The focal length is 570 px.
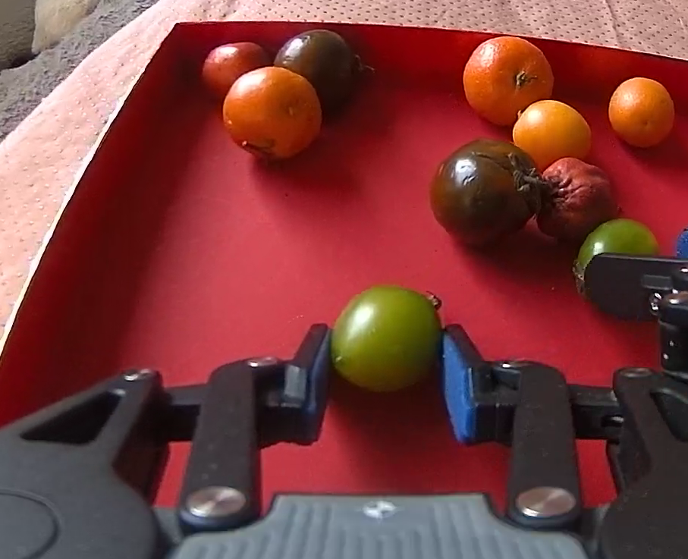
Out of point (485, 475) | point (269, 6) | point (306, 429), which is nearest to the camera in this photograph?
point (306, 429)

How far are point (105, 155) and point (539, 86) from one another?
0.18 metres

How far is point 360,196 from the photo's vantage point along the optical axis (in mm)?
220

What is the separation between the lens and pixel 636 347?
0.18 meters

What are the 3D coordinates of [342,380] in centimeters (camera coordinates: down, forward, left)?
(3.1, 17.3, 0.1)

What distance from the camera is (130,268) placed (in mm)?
197

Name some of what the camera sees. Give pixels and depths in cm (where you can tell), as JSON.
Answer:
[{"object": "small red fruit", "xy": [230, 66]}, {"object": "shallow red cardboard tray", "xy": [107, 221], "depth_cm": 19.8}]

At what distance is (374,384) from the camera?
14.9 cm

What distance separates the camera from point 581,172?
18.9cm

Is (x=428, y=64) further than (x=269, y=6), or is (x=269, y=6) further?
(x=269, y=6)

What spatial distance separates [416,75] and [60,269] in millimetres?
183

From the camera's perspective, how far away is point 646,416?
7.8 cm

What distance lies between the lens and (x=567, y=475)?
2.63 inches

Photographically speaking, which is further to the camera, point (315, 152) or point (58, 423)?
point (315, 152)

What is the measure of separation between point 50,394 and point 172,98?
0.494ft

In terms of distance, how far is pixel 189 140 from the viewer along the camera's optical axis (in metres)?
0.24

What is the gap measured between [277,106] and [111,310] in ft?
0.32

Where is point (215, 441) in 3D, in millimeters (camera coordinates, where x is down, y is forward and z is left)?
(25, 81, 19)
